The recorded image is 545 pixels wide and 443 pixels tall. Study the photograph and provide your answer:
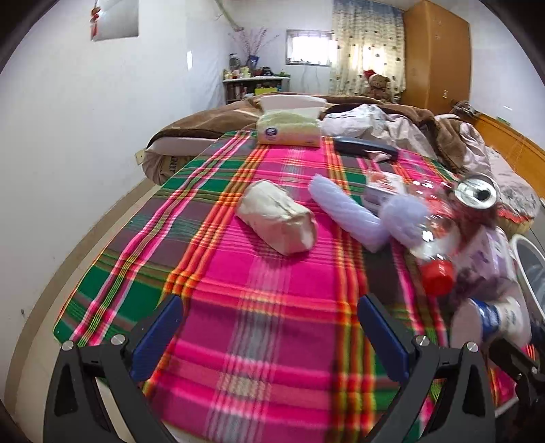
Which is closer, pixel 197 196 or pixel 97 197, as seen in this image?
pixel 197 196

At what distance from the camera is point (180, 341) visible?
0.125 m

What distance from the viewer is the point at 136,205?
3.923 ft

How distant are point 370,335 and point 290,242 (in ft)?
0.354

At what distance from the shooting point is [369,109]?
649mm

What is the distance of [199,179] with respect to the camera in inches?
11.86

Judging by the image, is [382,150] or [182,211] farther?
[382,150]

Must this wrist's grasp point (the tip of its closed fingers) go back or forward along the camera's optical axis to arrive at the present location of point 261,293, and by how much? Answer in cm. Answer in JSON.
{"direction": "forward", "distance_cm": 2.7}

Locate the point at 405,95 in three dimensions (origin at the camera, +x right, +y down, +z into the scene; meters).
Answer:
(1.602, -1.640, 1.661)

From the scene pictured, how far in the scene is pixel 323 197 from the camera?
22.0 centimetres

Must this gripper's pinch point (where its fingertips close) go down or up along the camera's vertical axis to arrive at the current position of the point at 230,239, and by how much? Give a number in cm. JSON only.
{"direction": "up", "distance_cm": 3.0}

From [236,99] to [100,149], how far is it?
1.793 m

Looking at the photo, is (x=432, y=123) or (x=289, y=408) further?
(x=432, y=123)

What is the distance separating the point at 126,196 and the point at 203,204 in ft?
4.090

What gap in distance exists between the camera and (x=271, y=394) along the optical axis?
0.101 metres

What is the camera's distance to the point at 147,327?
0.235ft

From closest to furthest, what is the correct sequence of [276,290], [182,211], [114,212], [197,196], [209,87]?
[276,290], [182,211], [197,196], [114,212], [209,87]

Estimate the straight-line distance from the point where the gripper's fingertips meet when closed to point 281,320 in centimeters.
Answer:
2.8

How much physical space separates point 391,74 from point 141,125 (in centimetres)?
265.6

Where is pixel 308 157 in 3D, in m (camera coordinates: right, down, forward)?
(0.070, -0.140, 0.359)

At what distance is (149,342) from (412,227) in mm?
160

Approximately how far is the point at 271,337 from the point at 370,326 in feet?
0.227

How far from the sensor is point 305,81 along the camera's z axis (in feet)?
6.857

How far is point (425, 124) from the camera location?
656mm

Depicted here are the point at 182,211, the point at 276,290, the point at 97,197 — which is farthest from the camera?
the point at 97,197

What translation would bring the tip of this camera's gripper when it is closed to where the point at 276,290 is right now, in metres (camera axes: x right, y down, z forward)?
(0.006, 0.008, 0.031)

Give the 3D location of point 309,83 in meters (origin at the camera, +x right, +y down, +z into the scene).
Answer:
(0.500, -1.898, 2.099)
